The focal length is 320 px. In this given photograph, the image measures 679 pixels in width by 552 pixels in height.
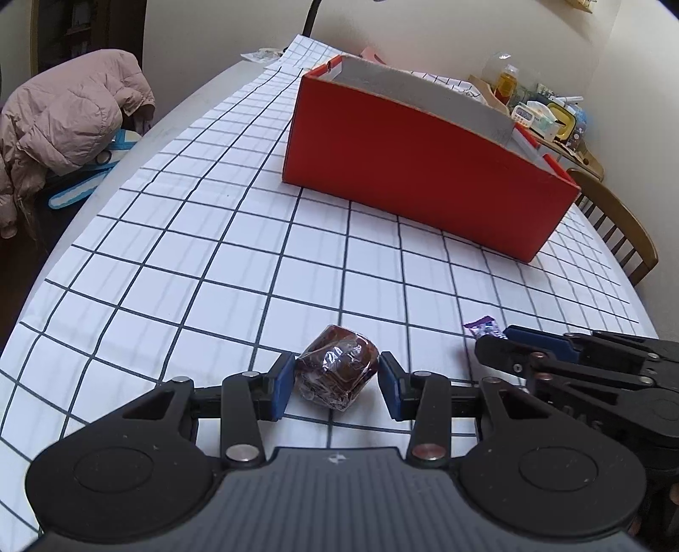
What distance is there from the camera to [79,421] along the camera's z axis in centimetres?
11.5

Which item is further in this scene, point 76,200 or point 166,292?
point 76,200

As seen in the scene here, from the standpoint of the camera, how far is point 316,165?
274 millimetres

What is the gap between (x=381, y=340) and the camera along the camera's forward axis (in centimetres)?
20.2

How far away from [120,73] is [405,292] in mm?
1056

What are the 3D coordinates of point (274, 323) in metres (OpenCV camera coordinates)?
(-0.038, 0.025, 0.191)

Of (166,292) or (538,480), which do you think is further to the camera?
(166,292)

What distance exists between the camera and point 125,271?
0.606 feet

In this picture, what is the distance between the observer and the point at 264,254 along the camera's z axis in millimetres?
226

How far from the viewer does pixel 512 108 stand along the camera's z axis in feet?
2.916

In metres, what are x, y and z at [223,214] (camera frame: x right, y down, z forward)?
(-0.092, -0.056, 0.244)

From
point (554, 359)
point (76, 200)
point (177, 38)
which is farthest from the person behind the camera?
point (177, 38)

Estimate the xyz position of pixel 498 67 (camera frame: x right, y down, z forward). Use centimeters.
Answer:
(58.7, -77.6, 83.8)

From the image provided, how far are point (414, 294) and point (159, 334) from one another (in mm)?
179

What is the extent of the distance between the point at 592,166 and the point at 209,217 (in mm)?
1421

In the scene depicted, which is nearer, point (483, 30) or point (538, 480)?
point (538, 480)

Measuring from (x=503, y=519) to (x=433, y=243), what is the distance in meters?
0.267

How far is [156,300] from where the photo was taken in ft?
0.586

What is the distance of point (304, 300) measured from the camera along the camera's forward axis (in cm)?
20.8

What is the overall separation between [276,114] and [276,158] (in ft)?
0.479

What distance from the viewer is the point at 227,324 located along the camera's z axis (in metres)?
0.182

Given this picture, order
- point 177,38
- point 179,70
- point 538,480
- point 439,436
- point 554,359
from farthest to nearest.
1. point 179,70
2. point 177,38
3. point 554,359
4. point 439,436
5. point 538,480

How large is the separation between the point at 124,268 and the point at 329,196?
19.2 centimetres
